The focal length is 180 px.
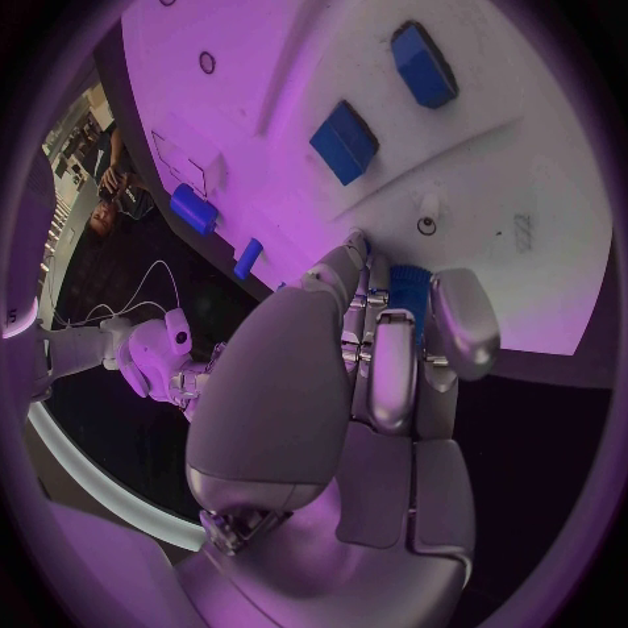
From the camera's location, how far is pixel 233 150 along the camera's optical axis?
0.108 metres

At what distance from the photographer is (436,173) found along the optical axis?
0.060 metres

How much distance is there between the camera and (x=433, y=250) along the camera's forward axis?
94 millimetres

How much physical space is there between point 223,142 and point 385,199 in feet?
0.407

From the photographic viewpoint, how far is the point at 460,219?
68mm

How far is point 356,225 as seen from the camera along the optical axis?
116mm

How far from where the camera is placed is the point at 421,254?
4.03 inches

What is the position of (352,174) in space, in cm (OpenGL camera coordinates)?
(1.5, 4.4, -6.2)

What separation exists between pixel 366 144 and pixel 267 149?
0.238 feet

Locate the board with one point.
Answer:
(525,169)

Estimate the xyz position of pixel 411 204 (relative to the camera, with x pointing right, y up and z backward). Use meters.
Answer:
(0.052, 0.047, -0.080)

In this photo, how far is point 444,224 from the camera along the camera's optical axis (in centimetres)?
7.7

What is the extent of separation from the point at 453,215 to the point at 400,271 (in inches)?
2.08

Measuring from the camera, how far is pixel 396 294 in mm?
125

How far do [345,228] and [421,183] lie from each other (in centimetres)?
6.3
